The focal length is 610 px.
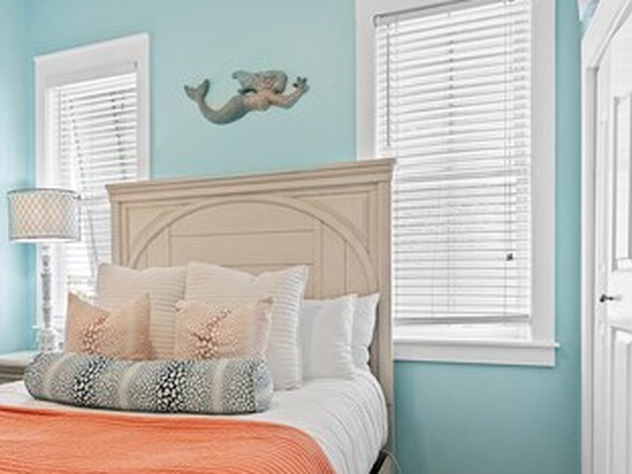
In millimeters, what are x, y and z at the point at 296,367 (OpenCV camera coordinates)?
(-83, 517, 2402)

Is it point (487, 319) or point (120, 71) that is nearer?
point (487, 319)

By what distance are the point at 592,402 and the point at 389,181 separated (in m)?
1.23

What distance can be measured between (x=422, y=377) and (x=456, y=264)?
561mm

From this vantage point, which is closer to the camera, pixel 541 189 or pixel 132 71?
pixel 541 189

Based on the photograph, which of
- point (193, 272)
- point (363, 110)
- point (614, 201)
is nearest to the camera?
point (614, 201)

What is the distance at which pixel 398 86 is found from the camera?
3187 millimetres

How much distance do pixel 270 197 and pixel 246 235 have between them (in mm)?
230

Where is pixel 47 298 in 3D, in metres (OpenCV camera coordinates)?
(-1.75, 0.40, 3.76)

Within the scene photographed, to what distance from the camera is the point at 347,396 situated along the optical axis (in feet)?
7.36

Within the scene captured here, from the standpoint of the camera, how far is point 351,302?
2754 millimetres

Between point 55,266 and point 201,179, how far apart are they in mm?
1294

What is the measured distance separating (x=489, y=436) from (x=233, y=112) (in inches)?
80.7

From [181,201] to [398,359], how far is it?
139 cm

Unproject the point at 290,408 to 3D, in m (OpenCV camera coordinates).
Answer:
(-0.09, 0.56, 1.97)

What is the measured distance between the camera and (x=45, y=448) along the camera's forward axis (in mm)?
1426

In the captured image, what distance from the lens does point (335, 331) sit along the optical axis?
2629mm

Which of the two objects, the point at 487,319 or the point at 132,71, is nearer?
the point at 487,319

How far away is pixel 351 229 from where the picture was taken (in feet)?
9.94

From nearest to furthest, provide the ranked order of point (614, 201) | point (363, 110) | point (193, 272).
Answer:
point (614, 201)
point (193, 272)
point (363, 110)

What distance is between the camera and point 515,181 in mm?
3016

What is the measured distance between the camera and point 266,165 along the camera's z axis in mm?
3315

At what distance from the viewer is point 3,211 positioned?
361 cm
